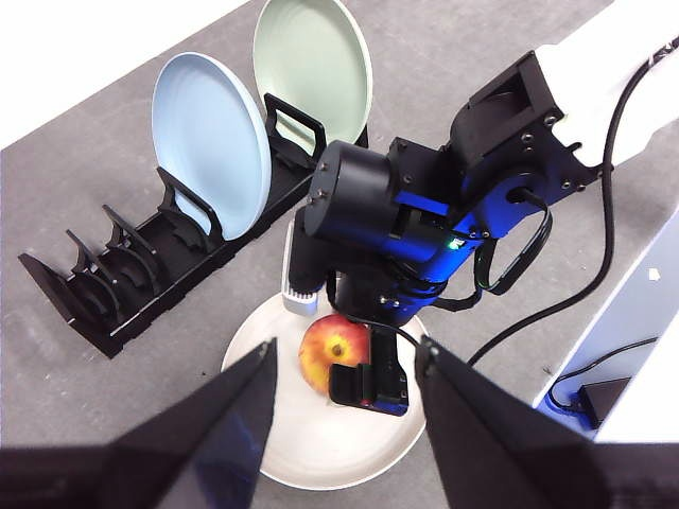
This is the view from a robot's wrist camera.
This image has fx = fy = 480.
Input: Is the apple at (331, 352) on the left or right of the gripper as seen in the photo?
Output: The apple at (331, 352)? left.
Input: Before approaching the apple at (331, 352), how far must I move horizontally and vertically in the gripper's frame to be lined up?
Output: The gripper should go 0.014 m left and 0.156 m down.
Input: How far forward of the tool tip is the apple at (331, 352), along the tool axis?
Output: Roughly 0.250 m.
